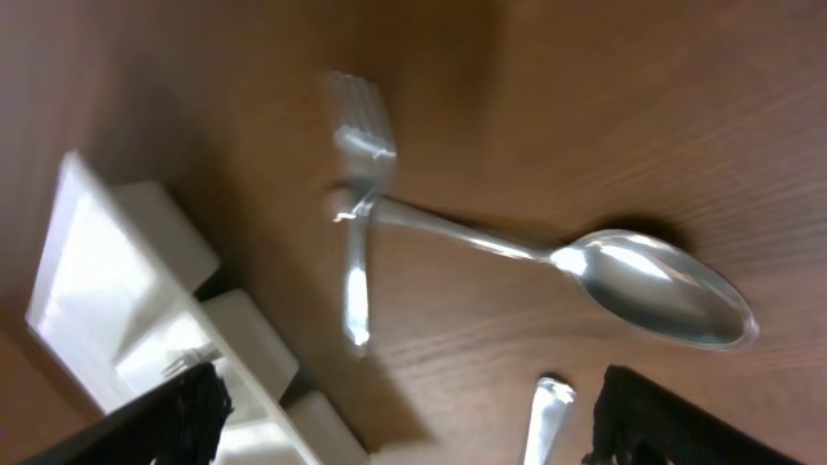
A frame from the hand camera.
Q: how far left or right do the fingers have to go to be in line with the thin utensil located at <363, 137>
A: left by 23 mm
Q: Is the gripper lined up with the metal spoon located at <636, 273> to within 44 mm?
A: no
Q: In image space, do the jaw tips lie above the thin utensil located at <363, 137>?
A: no
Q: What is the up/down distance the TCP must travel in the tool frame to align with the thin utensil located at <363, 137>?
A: up by 28 mm
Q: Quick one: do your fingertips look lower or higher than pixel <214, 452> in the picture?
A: higher
